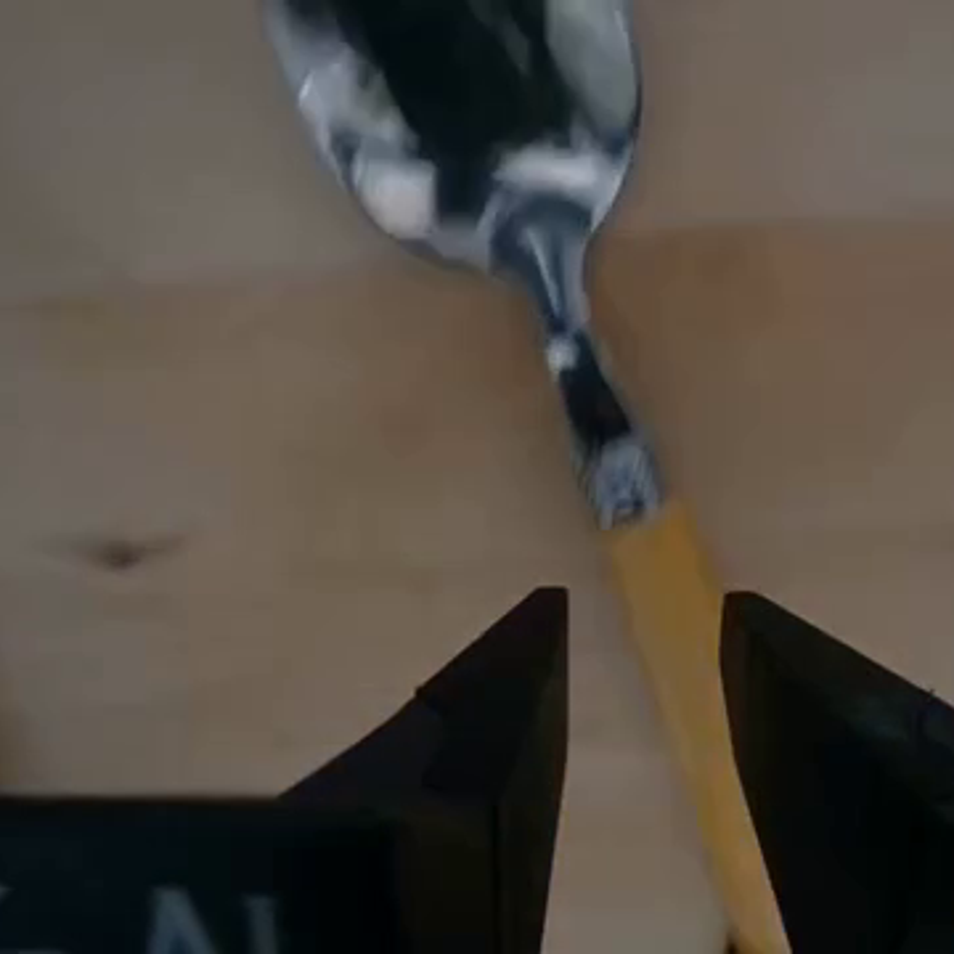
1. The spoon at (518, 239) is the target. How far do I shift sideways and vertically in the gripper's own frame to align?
Left: 1.8 cm / up: 4.7 cm
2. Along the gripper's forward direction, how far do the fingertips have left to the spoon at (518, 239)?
2.3 cm
